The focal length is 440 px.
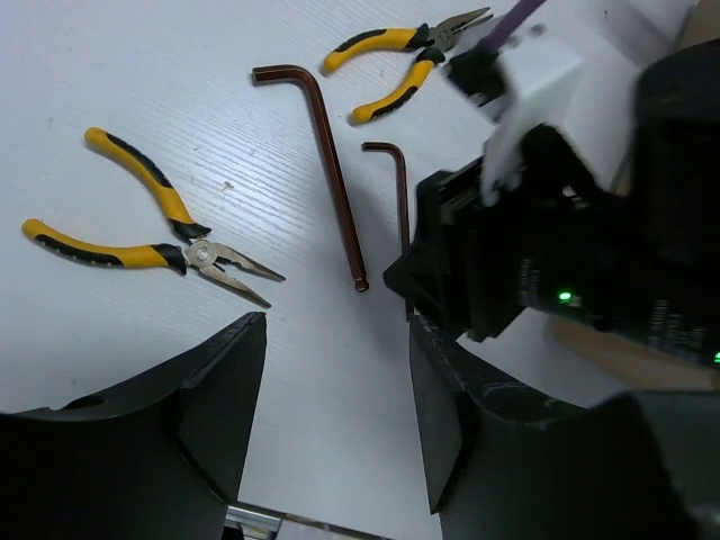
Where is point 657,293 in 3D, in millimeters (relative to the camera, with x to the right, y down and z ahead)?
(116, 7, 165)

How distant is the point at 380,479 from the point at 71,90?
0.36 m

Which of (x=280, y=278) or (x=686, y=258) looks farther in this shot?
(x=280, y=278)

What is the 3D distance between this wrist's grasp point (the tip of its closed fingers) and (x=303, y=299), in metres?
0.19

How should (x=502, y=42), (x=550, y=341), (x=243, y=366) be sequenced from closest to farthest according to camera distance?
(x=243, y=366) < (x=502, y=42) < (x=550, y=341)

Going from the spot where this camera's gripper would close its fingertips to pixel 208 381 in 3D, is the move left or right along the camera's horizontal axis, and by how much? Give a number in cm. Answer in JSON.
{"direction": "left", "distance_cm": 2.4}

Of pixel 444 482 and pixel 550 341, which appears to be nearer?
pixel 444 482

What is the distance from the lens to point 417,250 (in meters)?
0.25

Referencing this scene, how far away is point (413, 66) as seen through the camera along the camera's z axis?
1.159 ft

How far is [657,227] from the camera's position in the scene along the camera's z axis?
0.471 ft

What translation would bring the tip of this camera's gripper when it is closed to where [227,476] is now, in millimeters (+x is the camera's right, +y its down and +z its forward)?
(-24, 32, -44)

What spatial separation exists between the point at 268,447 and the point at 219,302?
0.371ft

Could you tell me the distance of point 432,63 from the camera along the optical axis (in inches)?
14.08

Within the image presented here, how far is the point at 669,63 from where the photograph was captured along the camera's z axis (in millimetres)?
134

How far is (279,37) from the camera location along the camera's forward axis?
1.069 feet

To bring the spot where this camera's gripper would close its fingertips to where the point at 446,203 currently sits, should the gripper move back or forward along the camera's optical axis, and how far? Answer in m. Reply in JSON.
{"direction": "forward", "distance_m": 0.058}

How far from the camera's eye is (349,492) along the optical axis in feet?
1.13

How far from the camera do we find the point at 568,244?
0.19 meters

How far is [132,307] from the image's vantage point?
0.29m

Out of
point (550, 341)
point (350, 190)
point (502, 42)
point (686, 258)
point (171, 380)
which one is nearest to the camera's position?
point (171, 380)

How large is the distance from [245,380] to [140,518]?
0.178 ft

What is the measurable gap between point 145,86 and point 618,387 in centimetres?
49.3

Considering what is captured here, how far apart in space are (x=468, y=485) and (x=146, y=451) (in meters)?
0.05

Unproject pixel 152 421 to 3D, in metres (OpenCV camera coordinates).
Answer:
(-0.031, 0.023, 0.067)

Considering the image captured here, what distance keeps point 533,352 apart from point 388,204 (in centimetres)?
19.3

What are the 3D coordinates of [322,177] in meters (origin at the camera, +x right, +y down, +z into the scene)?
(-0.022, -0.074, 0.337)

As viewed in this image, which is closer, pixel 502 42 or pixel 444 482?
pixel 444 482
